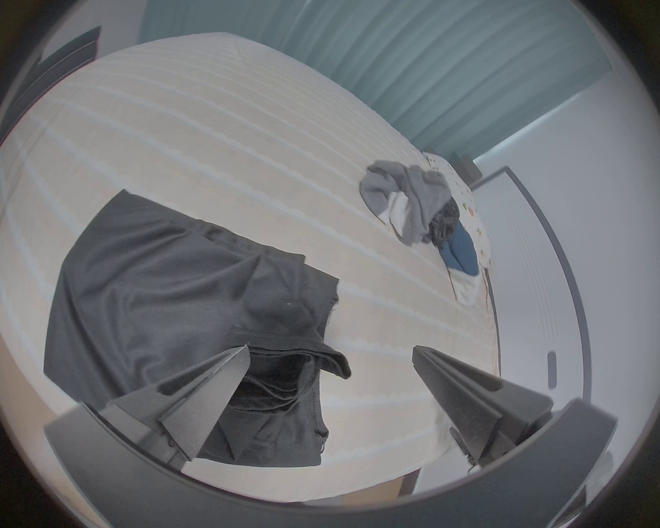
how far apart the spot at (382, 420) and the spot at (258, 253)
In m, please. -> ~0.29 m
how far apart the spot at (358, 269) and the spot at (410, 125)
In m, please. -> ~1.46 m
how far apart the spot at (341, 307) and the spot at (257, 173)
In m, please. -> ~0.23 m
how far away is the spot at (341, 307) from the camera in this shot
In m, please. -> ~0.23 m
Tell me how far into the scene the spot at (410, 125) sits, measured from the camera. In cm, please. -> ~107 cm
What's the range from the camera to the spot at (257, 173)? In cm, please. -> ~23 cm
